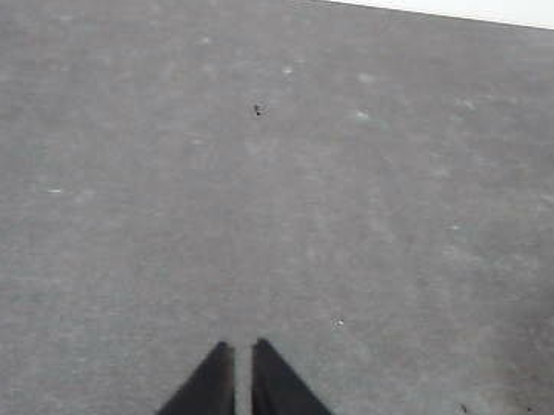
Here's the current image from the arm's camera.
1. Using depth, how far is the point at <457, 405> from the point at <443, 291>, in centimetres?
Just about 7.3cm.
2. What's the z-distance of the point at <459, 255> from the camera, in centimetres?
About 37.6cm from the camera.
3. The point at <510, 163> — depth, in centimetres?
48.0cm or so.
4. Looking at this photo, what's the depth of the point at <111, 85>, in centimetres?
48.1cm, roughly.
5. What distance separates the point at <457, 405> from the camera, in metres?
0.287m.
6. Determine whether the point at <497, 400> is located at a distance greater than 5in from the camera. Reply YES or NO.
YES
